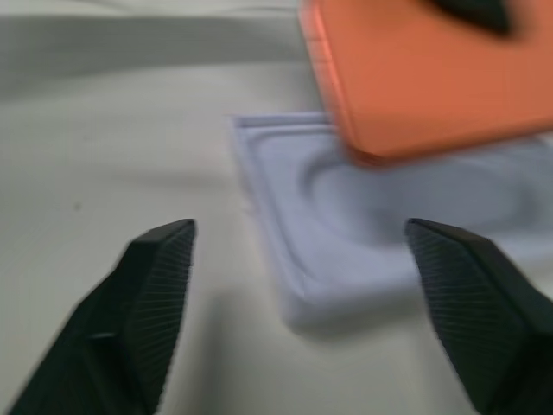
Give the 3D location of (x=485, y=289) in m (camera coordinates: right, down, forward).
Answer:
(0.041, 0.016, 0.065)

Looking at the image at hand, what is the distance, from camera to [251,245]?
13.7cm

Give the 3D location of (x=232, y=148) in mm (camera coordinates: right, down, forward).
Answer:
(-20, -30, 172)

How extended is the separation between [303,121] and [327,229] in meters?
0.070

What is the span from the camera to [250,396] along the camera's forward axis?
0.104 meters

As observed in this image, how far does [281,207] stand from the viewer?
15.3 cm

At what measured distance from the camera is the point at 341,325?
12.4cm

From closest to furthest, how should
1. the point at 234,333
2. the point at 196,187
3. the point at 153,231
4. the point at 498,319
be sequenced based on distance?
1. the point at 498,319
2. the point at 153,231
3. the point at 234,333
4. the point at 196,187

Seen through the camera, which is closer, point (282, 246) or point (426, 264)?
point (426, 264)

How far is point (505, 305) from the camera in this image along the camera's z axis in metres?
0.060

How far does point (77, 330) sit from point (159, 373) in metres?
0.019

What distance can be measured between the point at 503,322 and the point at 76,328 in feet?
0.248

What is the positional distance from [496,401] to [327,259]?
0.079 meters

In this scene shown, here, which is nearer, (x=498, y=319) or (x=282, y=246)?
(x=498, y=319)

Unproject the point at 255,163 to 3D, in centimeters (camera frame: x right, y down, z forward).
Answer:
(-0.8, -2.1, 16.8)

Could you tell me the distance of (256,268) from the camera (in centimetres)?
13.2

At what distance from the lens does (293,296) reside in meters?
0.128

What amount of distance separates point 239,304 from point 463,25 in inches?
5.48

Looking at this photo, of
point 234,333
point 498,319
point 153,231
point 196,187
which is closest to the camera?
point 498,319

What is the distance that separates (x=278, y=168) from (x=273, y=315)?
0.242 feet

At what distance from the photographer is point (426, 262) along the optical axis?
3.52 inches

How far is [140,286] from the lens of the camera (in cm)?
6.4

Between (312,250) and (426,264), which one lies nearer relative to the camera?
(426,264)
